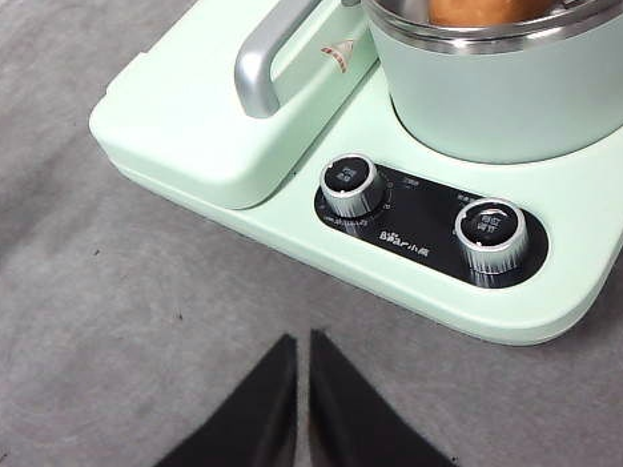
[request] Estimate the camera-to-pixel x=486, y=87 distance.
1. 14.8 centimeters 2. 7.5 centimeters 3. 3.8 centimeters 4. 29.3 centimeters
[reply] 4
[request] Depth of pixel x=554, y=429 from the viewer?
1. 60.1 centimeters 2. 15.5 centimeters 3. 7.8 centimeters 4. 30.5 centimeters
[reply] 4
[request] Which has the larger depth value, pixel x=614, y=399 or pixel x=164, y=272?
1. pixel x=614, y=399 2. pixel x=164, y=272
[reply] 2
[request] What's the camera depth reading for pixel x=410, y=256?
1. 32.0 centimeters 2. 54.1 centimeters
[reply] 1
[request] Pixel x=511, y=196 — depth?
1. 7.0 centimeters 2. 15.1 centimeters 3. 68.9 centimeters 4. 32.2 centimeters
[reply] 4
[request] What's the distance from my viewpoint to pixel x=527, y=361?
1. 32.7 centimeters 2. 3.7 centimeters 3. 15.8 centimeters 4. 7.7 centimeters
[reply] 1
